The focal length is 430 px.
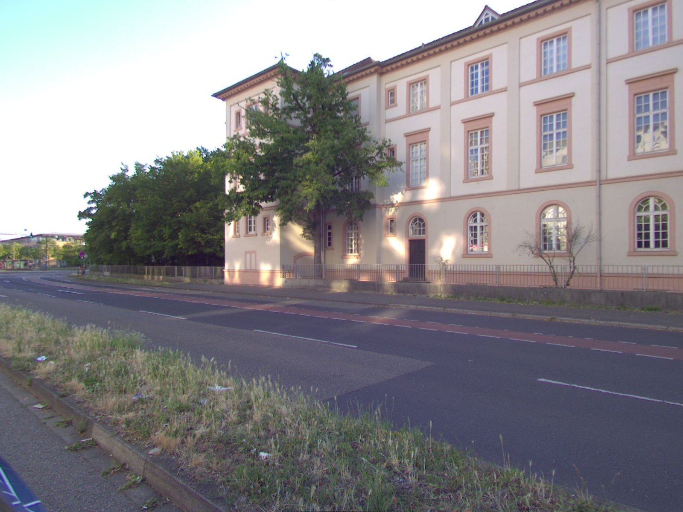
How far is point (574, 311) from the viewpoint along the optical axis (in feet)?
43.9

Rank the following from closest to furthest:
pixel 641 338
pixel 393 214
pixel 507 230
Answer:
pixel 641 338 < pixel 507 230 < pixel 393 214

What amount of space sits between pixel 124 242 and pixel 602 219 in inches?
1420

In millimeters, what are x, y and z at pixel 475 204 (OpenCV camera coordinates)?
(6718, -2518, 21506)

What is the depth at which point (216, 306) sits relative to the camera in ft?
52.5

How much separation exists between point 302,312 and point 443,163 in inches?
502

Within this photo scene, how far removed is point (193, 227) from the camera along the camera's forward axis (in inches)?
1265

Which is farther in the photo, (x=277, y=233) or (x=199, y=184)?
(x=199, y=184)

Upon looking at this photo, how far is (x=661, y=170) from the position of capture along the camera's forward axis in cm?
1663

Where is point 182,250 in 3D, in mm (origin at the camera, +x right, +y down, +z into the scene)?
(-12791, -400, 33966)

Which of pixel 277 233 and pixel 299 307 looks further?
pixel 277 233

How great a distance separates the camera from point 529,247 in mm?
19776

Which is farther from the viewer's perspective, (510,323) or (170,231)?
(170,231)

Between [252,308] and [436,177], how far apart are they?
12.9 metres

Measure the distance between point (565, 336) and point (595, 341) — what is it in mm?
756

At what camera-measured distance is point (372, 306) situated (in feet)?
54.5

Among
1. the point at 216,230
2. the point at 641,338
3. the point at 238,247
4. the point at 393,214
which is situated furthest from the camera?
the point at 216,230

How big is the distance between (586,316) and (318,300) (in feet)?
33.6

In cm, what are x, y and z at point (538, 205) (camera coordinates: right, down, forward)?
(894, -223, 1952)

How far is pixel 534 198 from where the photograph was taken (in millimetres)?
19653

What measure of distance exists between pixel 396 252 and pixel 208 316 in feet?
47.2

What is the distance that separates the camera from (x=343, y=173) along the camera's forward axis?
23.8 metres

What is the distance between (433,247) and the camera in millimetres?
23054
